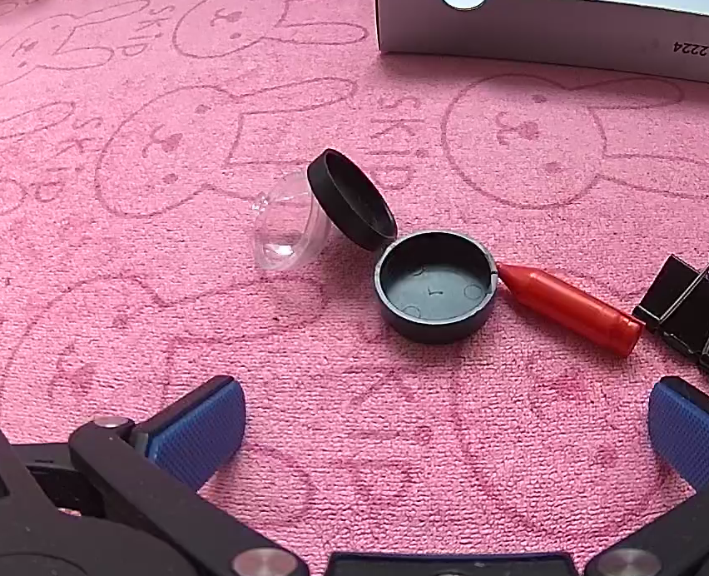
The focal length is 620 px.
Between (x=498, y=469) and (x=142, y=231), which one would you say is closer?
(x=498, y=469)

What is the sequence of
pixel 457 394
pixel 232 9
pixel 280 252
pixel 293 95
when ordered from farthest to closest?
pixel 232 9, pixel 293 95, pixel 280 252, pixel 457 394

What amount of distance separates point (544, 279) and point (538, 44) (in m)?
0.127

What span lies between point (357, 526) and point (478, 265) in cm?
7.9

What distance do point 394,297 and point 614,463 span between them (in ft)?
0.243

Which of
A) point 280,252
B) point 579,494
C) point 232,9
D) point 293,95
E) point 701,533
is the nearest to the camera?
point 701,533

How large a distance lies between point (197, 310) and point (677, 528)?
0.149 m

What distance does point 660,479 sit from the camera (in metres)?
0.136

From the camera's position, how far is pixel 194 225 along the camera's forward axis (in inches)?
8.16

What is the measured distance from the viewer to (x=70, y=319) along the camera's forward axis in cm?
18.7

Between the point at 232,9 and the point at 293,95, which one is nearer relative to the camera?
the point at 293,95

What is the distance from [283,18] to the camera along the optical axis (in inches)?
11.54

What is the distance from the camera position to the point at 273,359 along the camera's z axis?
171 millimetres

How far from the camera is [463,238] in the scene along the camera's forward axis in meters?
0.174

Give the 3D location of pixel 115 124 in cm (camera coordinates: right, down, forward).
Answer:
(-10.6, -6.8, 25.1)

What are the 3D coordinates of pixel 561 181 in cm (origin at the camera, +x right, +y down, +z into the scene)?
(7.0, -3.6, 20.2)

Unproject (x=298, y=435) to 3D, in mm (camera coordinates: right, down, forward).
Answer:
(-15, 38, 156)

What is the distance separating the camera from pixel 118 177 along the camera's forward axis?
228 millimetres

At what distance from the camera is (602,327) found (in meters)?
0.154

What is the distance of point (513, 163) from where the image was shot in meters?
0.210

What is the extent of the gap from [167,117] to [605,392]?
0.200 m

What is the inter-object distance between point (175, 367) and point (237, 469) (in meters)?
0.037

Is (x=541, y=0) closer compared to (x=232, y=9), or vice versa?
(x=541, y=0)
